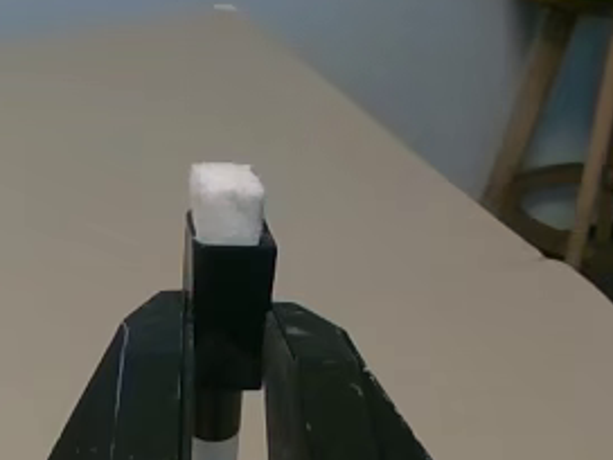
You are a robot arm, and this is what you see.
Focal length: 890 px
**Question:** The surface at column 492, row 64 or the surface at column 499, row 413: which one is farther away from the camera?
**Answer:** The surface at column 492, row 64

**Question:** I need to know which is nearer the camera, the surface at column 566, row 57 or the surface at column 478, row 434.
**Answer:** The surface at column 478, row 434

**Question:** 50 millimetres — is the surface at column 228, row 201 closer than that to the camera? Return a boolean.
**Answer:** False

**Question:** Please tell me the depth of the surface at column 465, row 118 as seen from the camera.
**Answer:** 1714 millimetres

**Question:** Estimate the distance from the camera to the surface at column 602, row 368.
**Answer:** 448 millimetres

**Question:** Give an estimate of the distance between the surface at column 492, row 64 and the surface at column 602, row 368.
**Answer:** 1293 millimetres

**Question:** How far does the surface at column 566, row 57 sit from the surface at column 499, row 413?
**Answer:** 1441 millimetres

